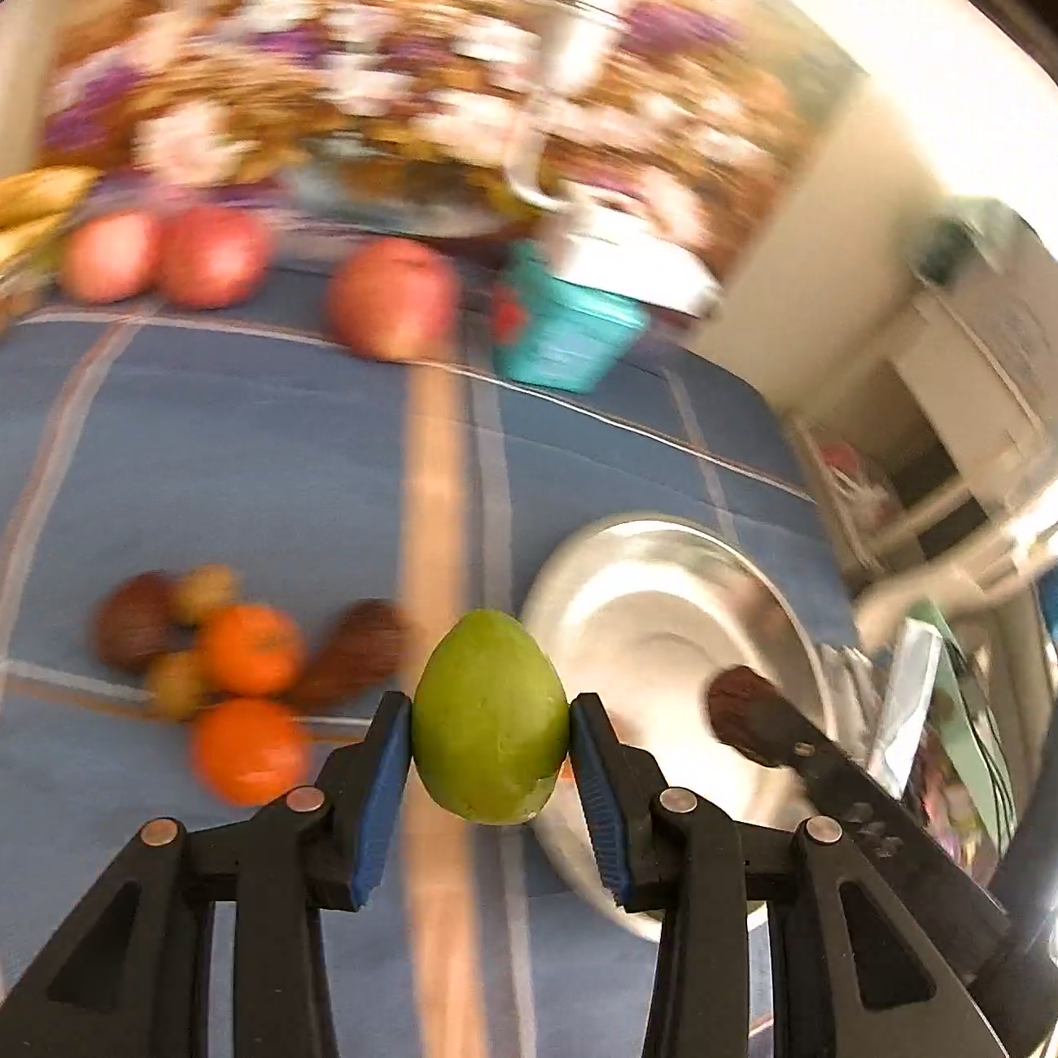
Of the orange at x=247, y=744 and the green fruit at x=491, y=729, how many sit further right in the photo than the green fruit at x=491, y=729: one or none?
none
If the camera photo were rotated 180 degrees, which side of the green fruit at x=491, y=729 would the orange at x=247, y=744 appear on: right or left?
right
